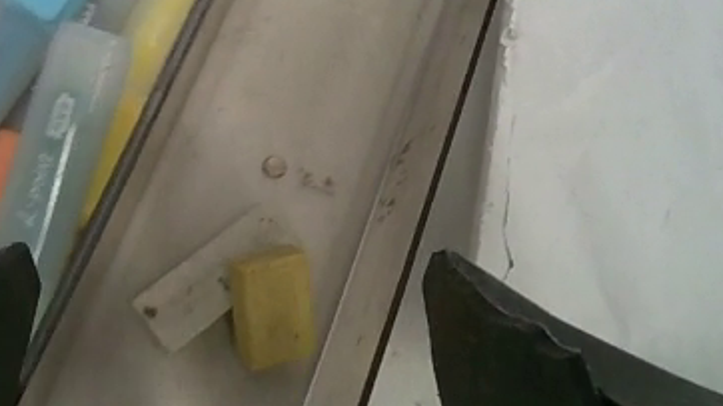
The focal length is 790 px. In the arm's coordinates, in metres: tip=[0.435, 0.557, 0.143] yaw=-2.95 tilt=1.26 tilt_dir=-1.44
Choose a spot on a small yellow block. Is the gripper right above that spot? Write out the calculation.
Small yellow block: pixel (272, 309)
Going straight down, the gripper lands at: (177, 345)
Offset right in the picture ≈ 0.026 m
Offset up in the picture ≈ 0.010 m
Picture right, in the arm's axes = (cos(yaw), sin(yaw)) = (cos(-2.95), sin(-2.95)) = (-0.982, -0.190)
Picture up, in the arm's axes = (-sin(yaw), cos(yaw)) = (0.190, -0.982)
Move = offset right × picture right + offset up × picture up = 0.026 × (-0.982, -0.190) + 0.010 × (0.190, -0.982) = (-0.024, -0.015) m
Goal = tip + move = (0.435, 0.557) + (-0.024, -0.015) = (0.411, 0.542) m
Distance to move = √((-0.024)² + (-0.015)²) = 0.028 m
Lined up (within 0.02 m)? 0.028 ≥ 0.02, so no
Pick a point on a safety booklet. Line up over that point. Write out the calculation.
Safety booklet: pixel (682, 91)
Going straight down, the gripper lands at: (177, 345)
Offset right in the picture ≈ 0.162 m
Offset up in the picture ≈ 0.087 m
Picture right, in the arm's axes = (cos(yaw), sin(yaw)) = (cos(-2.95), sin(-2.95)) = (-0.982, -0.190)
Picture up, in the arm's axes = (-sin(yaw), cos(yaw)) = (0.190, -0.982)
Move = offset right × picture right + offset up × picture up = 0.162 × (-0.982, -0.190) + 0.087 × (0.190, -0.982) = (-0.143, -0.116) m
Goal = tip + move = (0.435, 0.557) + (-0.143, -0.116) = (0.292, 0.441) m
Distance to move = √((-0.143)² + (-0.116)²) = 0.184 m
Lined up to begin with (within 0.02 m)? 0.184 ≥ 0.02, so no
